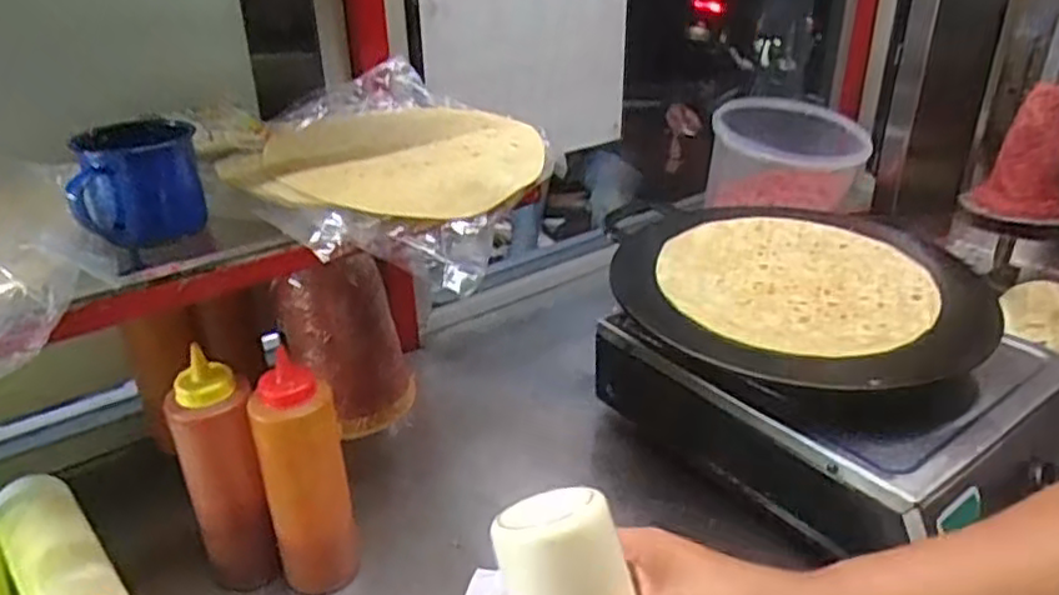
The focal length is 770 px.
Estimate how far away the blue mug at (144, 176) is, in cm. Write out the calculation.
Edge pixels: (64, 189), (203, 189)
True size ~ 9.3 cm
Size in the image = 203 - 64 = 139 px
Depth = focal length * true size / size in the image = 770 * 9.3 / 139 = 51.5 cm
